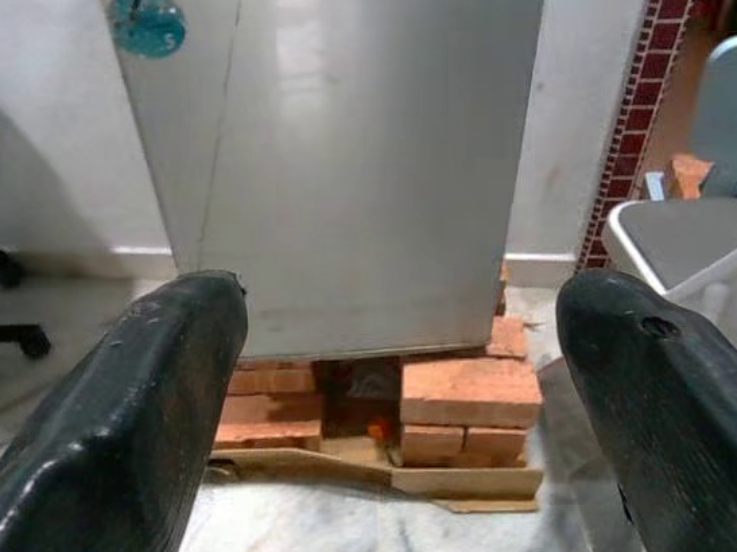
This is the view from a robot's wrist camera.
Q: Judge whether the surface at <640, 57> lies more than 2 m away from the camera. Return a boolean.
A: False
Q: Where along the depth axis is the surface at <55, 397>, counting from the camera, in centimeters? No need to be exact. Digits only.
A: 6
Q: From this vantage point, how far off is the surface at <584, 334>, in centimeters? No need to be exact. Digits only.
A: 9
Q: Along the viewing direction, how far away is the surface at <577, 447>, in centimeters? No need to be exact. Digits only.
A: 97
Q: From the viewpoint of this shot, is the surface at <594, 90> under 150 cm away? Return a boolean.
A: True
